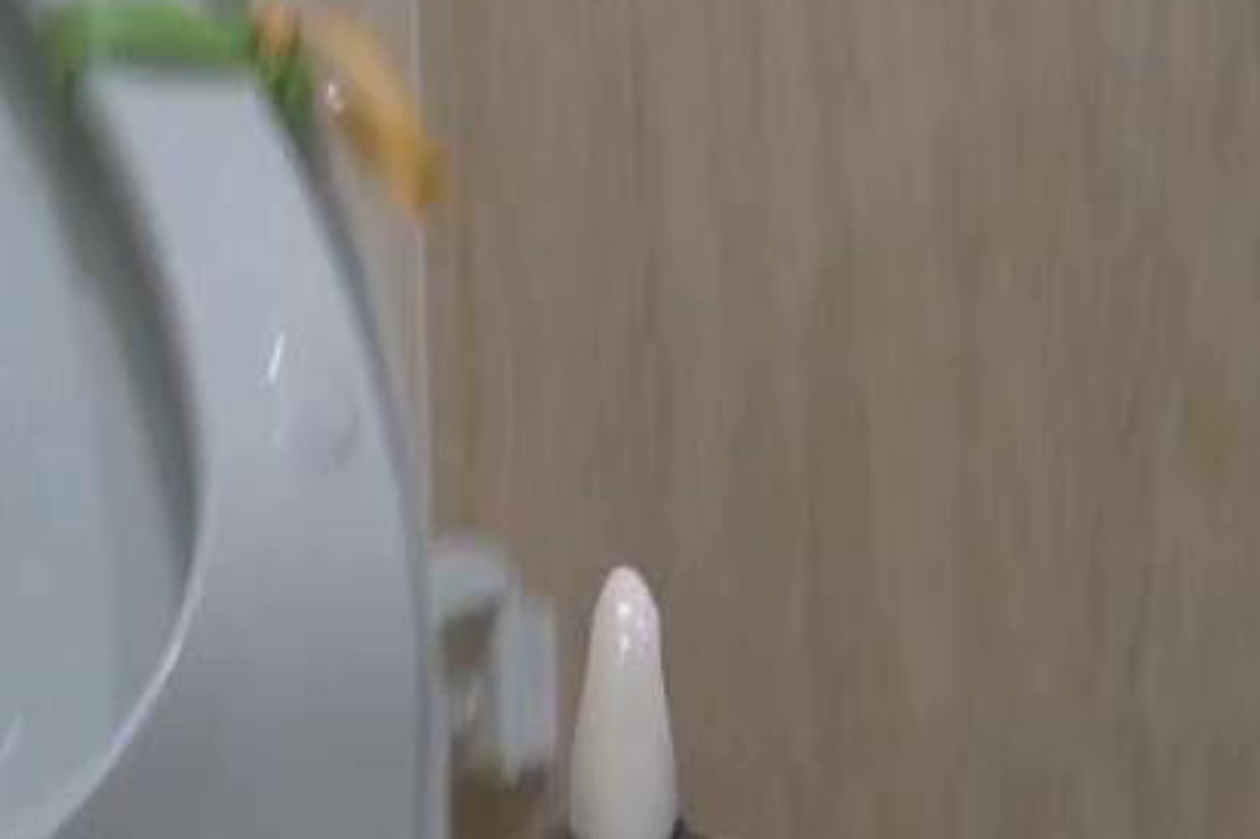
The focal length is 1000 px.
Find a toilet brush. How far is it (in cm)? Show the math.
Pixel: (619, 748)
Edges: (570, 777), (674, 777)
Size in pixels = 674 - 570 = 104 px
True size: about 2.1 cm
Distance = focal length * true size / size in pixels = 1000 * 2.1 / 104 = 20.2 cm
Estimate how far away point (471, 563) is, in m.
0.747
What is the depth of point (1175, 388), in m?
0.478
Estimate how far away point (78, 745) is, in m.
0.376
